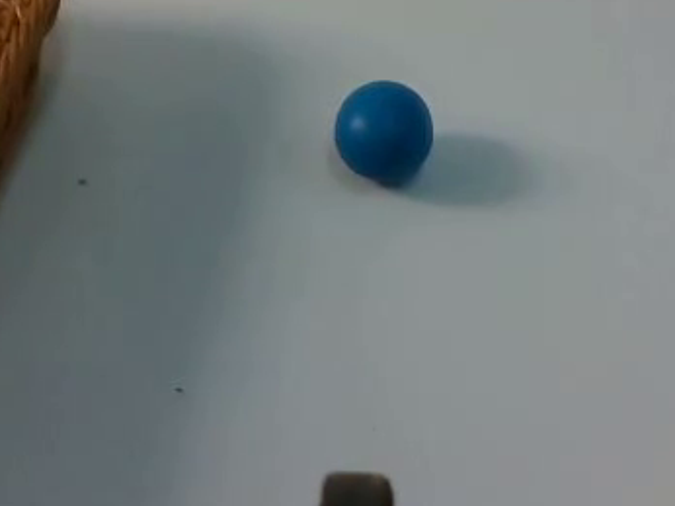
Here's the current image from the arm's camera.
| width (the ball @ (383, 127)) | 1.6 inches |
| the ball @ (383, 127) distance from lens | 19.5 inches |
